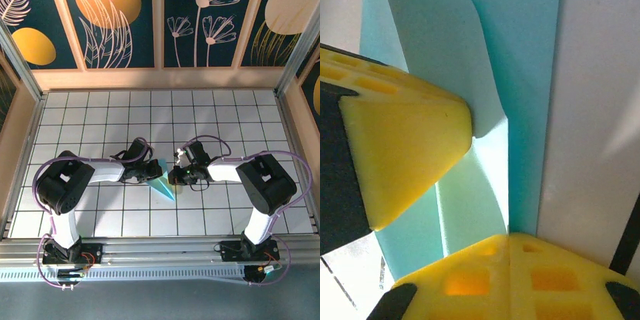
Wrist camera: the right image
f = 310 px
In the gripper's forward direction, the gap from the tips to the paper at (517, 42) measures 0.7 in.
